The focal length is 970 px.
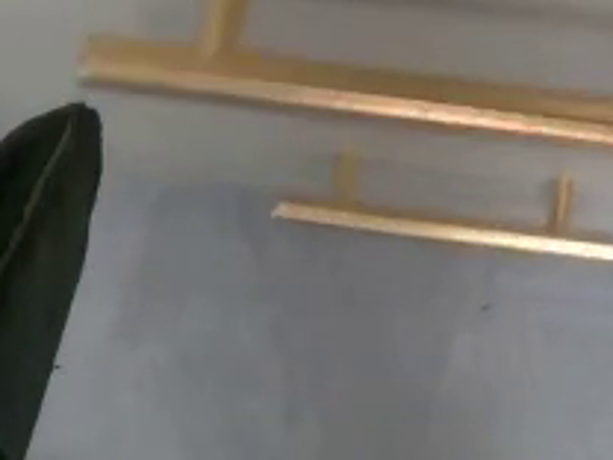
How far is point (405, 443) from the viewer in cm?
58.7

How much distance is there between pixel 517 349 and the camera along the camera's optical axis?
0.584 meters

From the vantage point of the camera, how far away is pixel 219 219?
2.067ft

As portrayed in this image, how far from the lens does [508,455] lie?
57.6cm

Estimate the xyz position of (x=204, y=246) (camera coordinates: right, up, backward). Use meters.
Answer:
(-0.063, -0.010, -0.628)

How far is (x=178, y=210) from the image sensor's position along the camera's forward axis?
2.089ft

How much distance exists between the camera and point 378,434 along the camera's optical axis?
590 millimetres

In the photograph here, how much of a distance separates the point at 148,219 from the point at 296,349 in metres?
0.129

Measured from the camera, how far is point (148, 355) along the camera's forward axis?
0.624 meters

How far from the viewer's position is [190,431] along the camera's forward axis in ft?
2.004

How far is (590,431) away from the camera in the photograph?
0.571 m

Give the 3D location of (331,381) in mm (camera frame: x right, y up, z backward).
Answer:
(17, -92, -600)

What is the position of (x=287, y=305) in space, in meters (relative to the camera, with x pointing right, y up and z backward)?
(-0.010, -0.046, -0.612)
